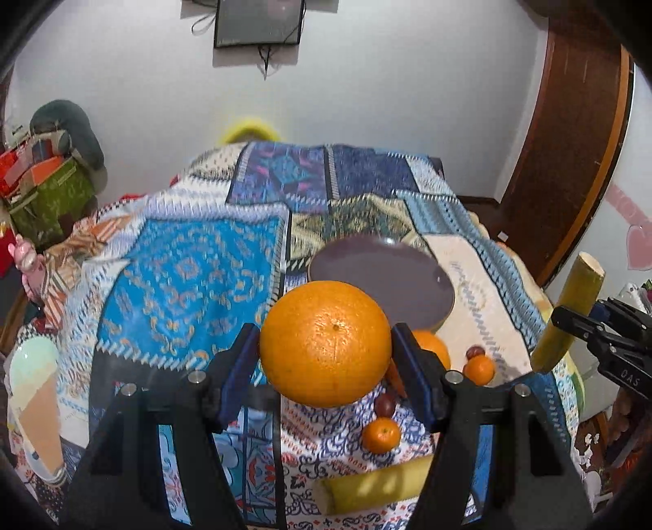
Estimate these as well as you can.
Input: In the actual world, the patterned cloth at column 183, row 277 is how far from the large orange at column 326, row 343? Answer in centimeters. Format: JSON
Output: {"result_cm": 24.2}
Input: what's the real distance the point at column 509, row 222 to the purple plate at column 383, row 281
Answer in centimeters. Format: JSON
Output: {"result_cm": 210.0}
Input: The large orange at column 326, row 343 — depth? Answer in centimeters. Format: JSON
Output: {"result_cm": 9.5}
